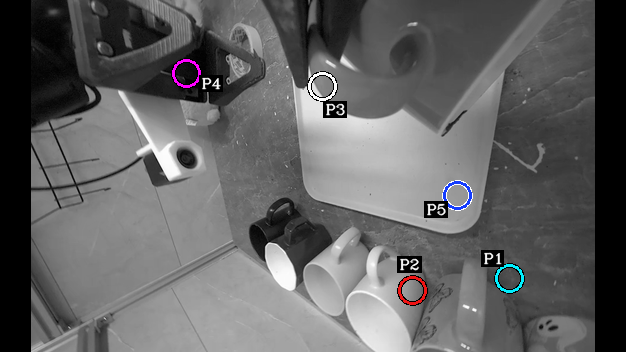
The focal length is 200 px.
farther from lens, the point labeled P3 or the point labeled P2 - The point labeled P2.
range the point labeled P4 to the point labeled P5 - 32cm.
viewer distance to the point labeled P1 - 22cm.
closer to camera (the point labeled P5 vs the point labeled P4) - The point labeled P4.
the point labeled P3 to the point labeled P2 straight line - 26cm.
